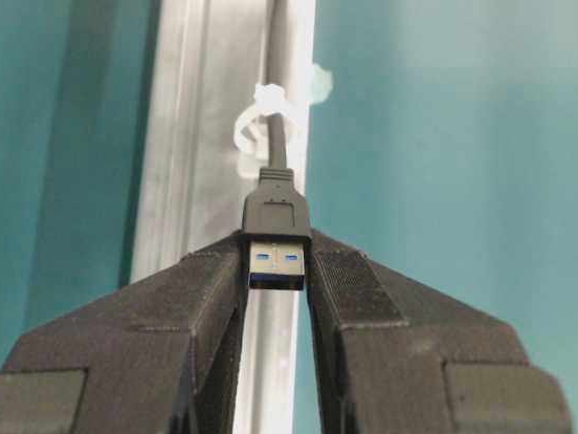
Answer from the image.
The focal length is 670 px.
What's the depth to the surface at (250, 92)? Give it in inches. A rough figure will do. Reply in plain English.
The camera is separated from the surface at (250, 92) by 10 in.
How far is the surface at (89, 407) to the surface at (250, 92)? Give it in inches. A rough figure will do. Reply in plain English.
Straight-line distance, the surface at (89, 407) to the surface at (250, 92): 8 in.
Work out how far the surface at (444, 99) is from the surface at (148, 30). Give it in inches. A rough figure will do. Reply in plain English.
The surface at (148, 30) lies at a distance from the surface at (444, 99) of about 5 in.
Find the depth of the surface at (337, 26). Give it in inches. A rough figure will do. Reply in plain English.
The camera is separated from the surface at (337, 26) by 12 in.
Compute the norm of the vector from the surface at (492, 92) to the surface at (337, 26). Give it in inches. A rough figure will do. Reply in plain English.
Going straight from the surface at (492, 92) to the surface at (337, 26) covers 3 in.
